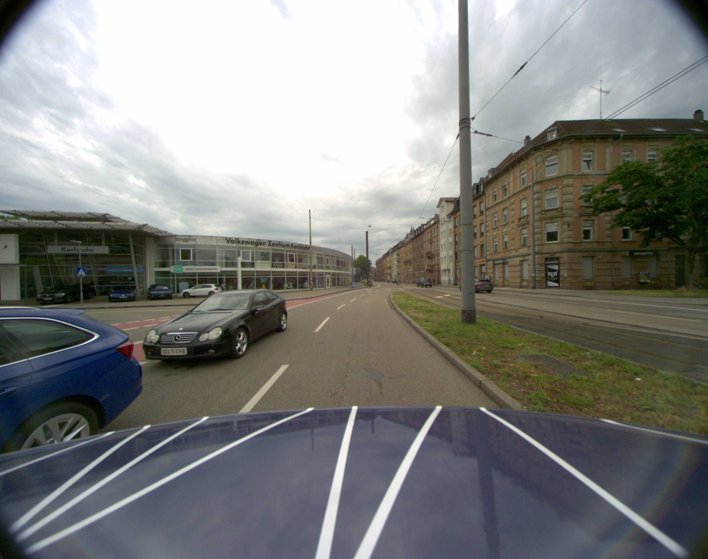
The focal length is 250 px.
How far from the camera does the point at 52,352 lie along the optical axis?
6.94ft

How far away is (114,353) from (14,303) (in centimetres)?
3377

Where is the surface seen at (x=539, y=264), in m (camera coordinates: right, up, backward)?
(19.82, 1.92, -26.77)

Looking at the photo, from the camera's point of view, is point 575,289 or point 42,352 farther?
point 575,289

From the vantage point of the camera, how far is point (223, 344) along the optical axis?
4709 millimetres

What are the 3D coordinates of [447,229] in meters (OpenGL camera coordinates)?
(19.05, 10.88, -51.36)

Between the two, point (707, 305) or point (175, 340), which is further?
point (707, 305)

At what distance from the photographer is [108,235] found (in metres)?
27.9

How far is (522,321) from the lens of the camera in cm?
921

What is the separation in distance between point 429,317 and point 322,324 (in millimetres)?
4228

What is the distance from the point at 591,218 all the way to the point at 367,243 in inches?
1526

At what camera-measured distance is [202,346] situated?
4.70m

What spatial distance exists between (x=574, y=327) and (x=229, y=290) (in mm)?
34310

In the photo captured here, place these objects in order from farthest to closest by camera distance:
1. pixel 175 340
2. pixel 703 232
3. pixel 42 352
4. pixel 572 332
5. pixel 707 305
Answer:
1. pixel 703 232
2. pixel 707 305
3. pixel 572 332
4. pixel 175 340
5. pixel 42 352

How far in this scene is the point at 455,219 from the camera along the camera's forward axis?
47.0 m

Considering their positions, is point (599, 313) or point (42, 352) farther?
point (599, 313)

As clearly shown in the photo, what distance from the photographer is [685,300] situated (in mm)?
15257

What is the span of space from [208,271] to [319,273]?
17.9 metres

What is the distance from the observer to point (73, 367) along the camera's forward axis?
7.18ft

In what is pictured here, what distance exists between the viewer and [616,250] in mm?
25030

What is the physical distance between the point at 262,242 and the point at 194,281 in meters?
12.2

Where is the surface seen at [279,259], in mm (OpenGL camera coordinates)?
(-10958, 3347, -35820)

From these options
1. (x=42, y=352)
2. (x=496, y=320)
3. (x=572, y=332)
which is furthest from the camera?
(x=496, y=320)
